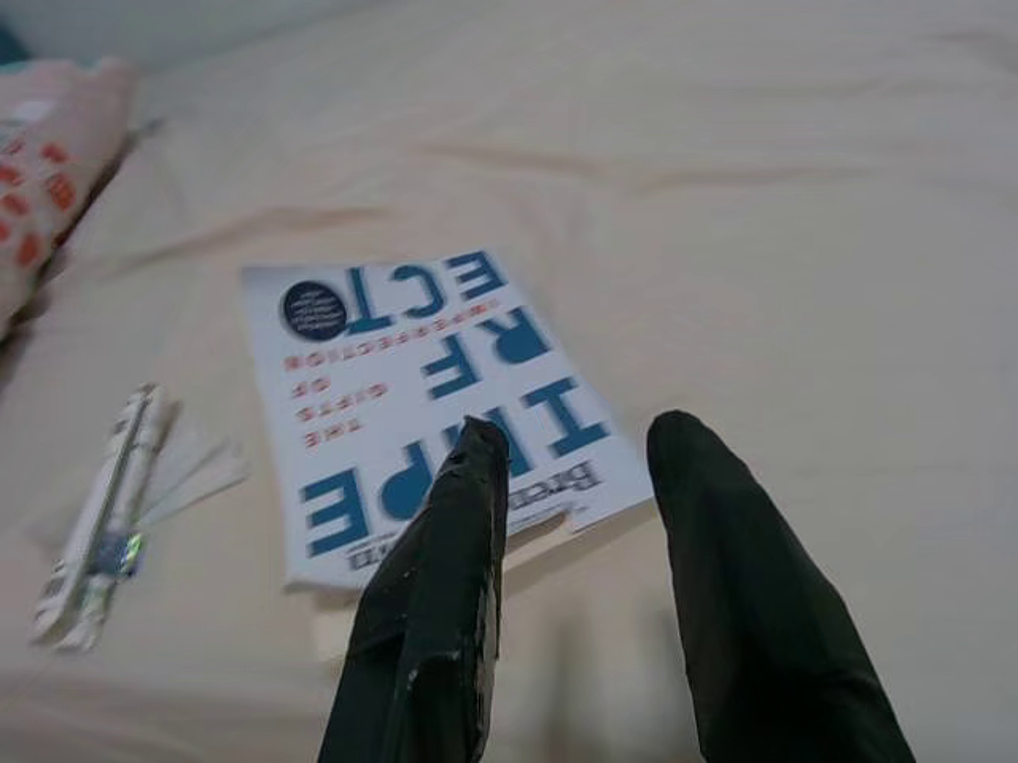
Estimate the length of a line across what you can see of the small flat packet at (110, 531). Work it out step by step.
Physical size ≈ 14.6 cm
Edge pixels: (59, 651), (166, 403)
Apparent size = √((166 - 59)² + (651 - 403)²) = 270 px
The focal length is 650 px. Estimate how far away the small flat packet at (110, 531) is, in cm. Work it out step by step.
Distance = focal length × physical size / apparent size = 650 × 14.6 / 270 = 35.1 cm
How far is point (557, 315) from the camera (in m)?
0.347
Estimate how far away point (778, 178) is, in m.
0.370
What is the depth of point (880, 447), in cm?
24.4
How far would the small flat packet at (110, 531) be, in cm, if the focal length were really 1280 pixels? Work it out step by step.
Distance = focal length × physical size / apparent size = 1280 × 14.6 / 270 = 69.2 cm
